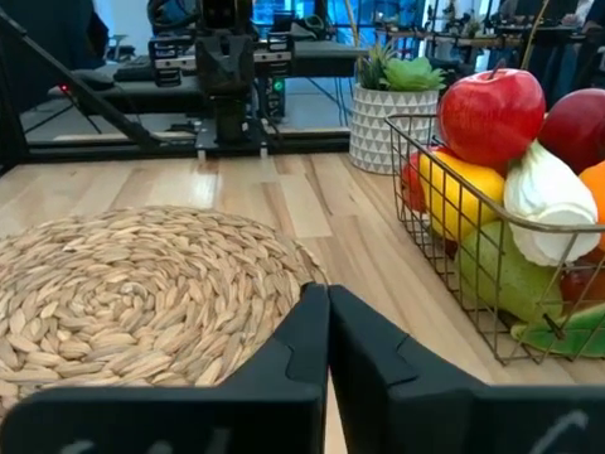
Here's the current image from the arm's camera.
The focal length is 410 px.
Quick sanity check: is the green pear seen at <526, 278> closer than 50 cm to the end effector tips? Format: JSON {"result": true}
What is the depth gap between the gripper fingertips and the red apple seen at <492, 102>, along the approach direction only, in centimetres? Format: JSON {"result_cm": 24.5}
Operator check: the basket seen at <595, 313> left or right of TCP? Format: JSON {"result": "right"}
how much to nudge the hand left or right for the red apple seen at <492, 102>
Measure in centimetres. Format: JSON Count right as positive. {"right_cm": 14.9}
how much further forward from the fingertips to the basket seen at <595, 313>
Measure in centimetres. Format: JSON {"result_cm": 14.7}
